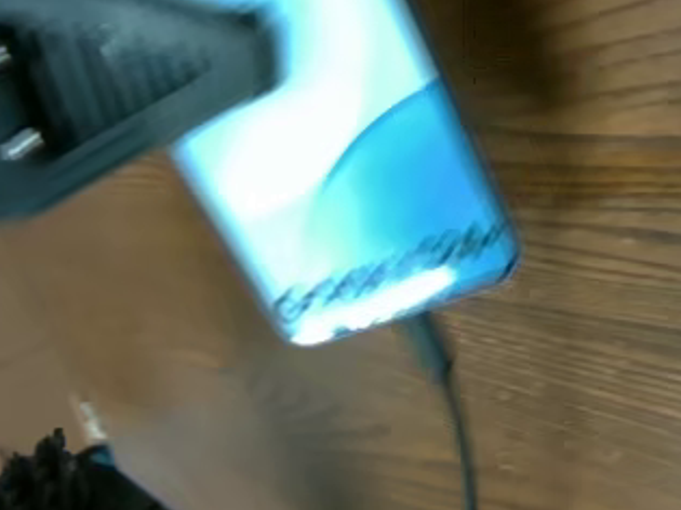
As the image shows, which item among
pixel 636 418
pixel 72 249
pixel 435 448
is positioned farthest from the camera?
pixel 72 249

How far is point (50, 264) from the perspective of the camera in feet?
2.53

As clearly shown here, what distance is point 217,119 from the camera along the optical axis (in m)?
0.19

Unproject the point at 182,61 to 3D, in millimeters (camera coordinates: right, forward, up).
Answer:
(-34, 163, 43)

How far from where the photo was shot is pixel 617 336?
232 mm

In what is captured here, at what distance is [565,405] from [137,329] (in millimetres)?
454

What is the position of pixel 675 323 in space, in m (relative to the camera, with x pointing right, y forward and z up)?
(0.106, 0.211, -0.022)

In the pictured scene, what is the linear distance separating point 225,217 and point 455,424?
0.580ft

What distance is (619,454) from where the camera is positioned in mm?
253

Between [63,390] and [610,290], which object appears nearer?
[610,290]

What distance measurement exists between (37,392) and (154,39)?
819mm

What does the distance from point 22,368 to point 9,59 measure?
789mm

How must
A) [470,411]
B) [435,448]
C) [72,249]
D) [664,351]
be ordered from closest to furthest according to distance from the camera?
1. [664,351]
2. [470,411]
3. [435,448]
4. [72,249]

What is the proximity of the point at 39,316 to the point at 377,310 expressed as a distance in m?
0.77

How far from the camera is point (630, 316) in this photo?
22.4 centimetres

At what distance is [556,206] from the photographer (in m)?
0.23

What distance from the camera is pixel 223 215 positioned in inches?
7.94

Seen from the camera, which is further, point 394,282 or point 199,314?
point 199,314

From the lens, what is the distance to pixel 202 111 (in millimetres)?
167

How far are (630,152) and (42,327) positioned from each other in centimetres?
81.7

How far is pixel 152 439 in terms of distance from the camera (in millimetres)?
755

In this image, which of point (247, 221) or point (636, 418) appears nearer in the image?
point (247, 221)

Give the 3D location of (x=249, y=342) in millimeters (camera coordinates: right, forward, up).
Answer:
(-56, 469, -56)
